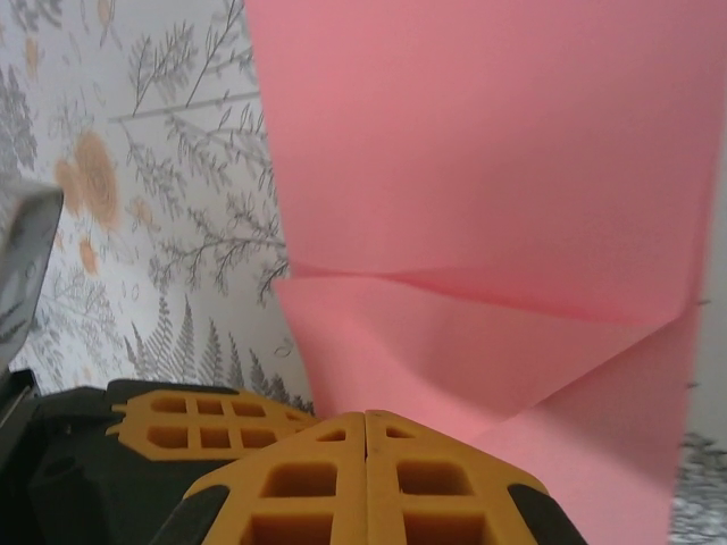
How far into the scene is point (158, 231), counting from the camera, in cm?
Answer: It's 18.8 centimetres away.
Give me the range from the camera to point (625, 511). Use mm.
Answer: Depth: 90 millimetres.
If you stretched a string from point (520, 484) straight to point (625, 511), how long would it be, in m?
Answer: Straight line: 0.045 metres.
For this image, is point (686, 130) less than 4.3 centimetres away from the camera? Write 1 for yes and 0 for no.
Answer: 0
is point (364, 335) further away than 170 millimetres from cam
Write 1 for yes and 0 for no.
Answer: 0
